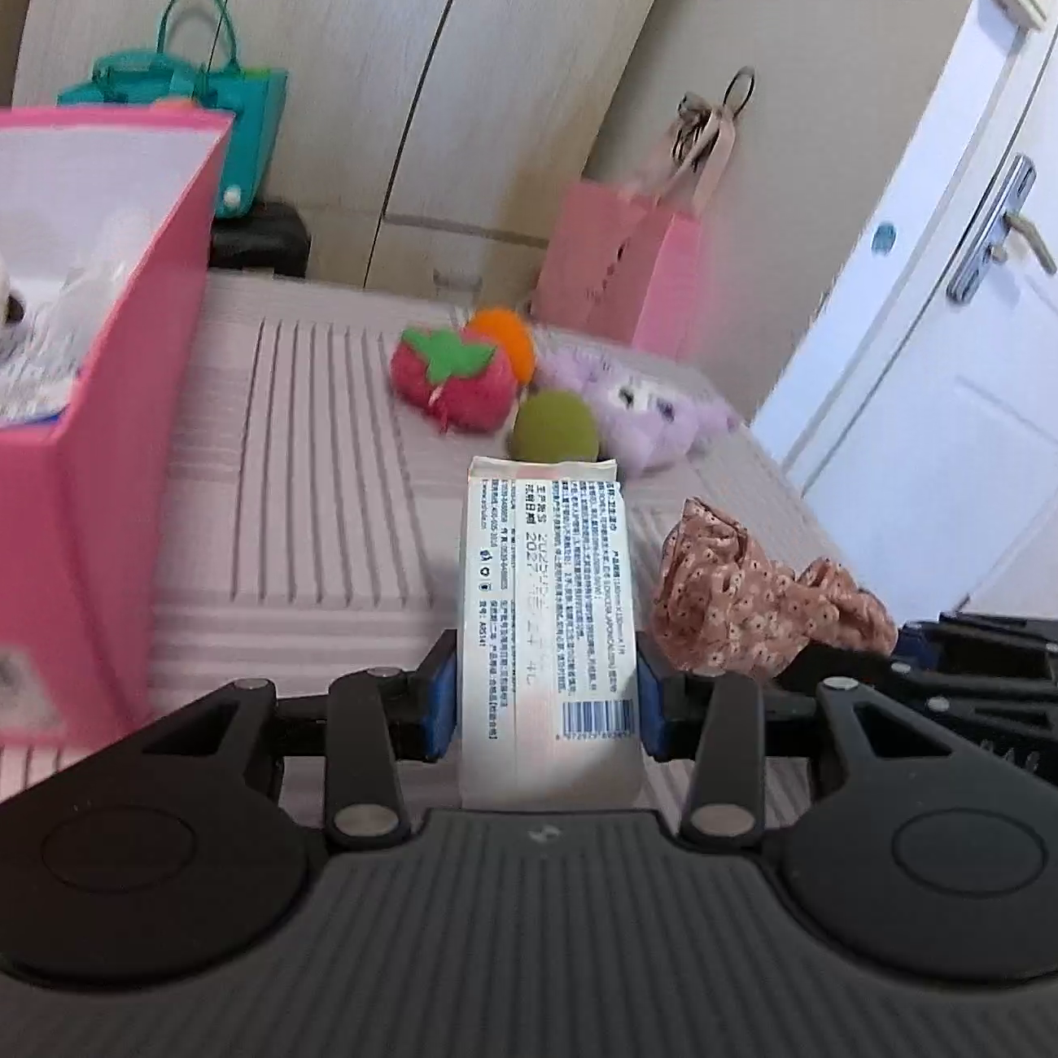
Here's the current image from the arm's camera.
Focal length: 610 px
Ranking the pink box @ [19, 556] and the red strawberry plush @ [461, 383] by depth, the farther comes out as the red strawberry plush.
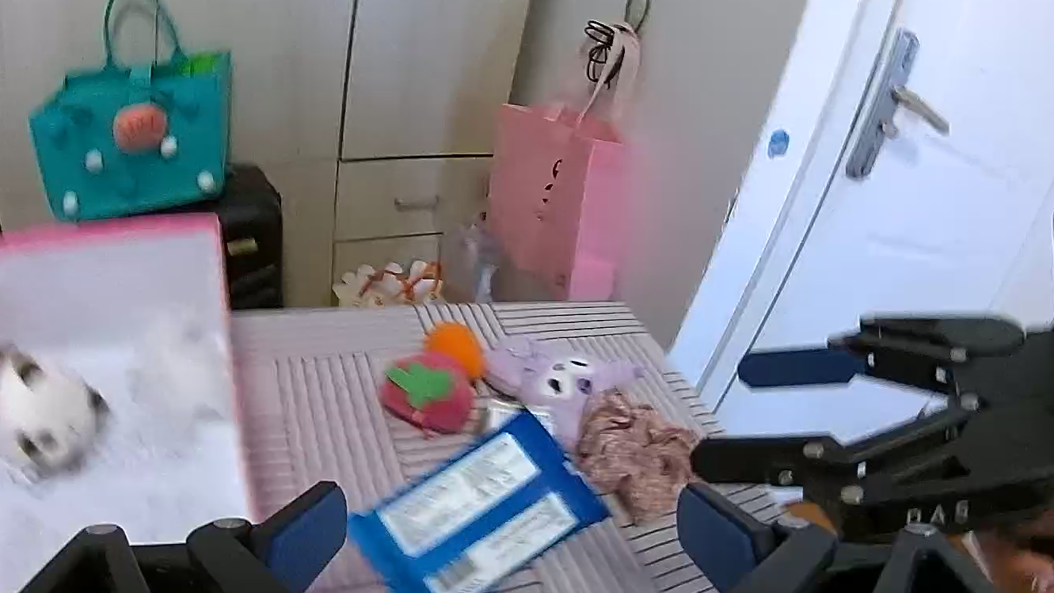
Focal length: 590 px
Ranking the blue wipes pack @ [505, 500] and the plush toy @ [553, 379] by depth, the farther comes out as the plush toy.
